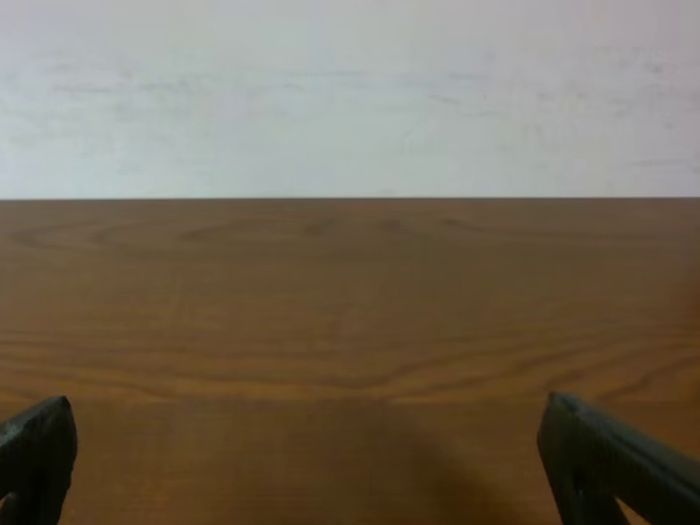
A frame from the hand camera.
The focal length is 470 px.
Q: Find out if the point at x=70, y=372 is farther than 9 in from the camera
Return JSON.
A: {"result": true}
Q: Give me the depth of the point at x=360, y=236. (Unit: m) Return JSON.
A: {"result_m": 0.521}
